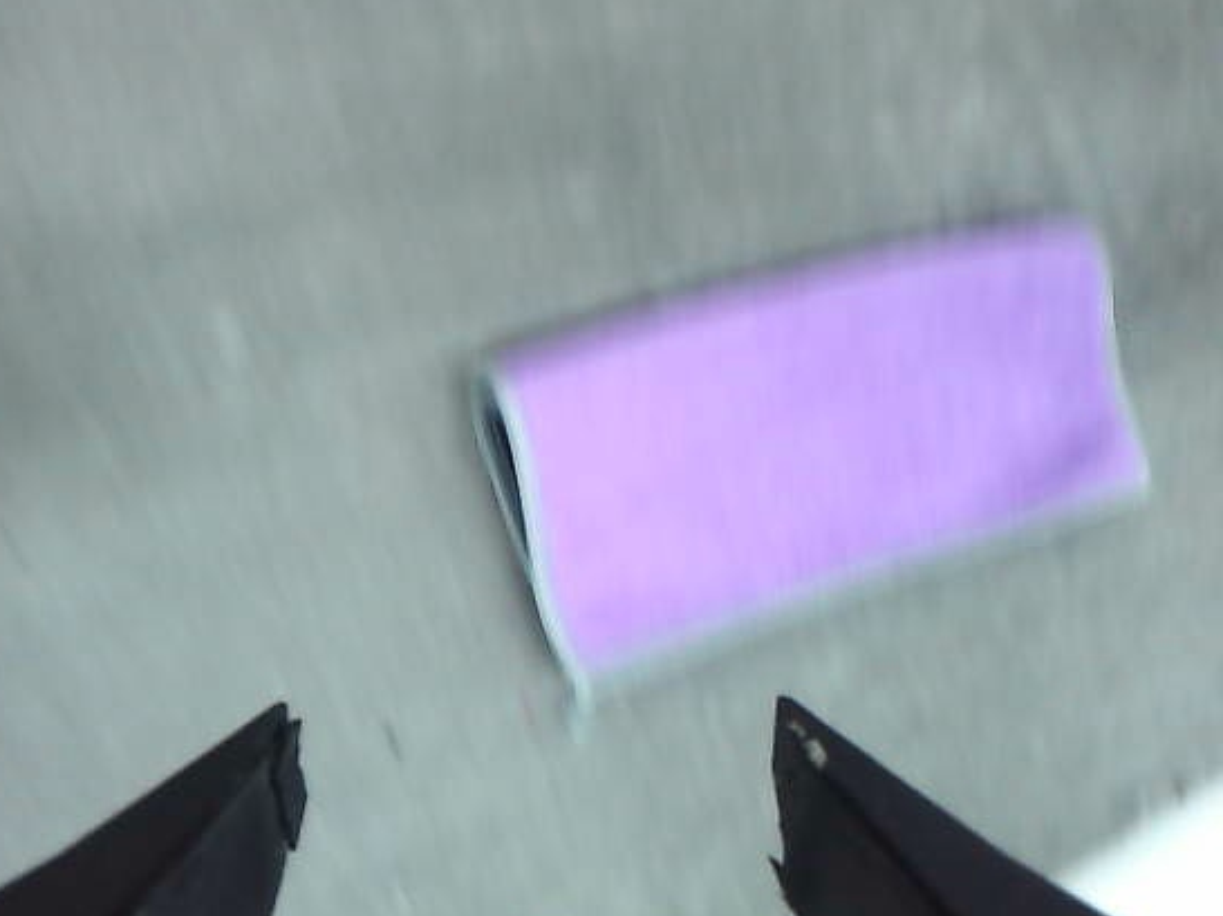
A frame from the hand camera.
[request] Set the gripper width for the purple underside: how wide is it?
[reply] About 11 cm, judging by the image.
